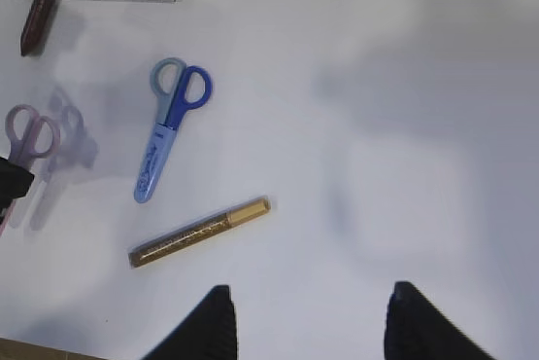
How far to the left or right of where the gripper is pointing is the dark red pen?
a) 8.9 inches to the left
b) 8.9 inches to the right
-> a) 8.9 inches to the left
So how far away from us is the dark red pen in this picture?
a) 16.5 inches
b) 31.2 inches
-> a) 16.5 inches
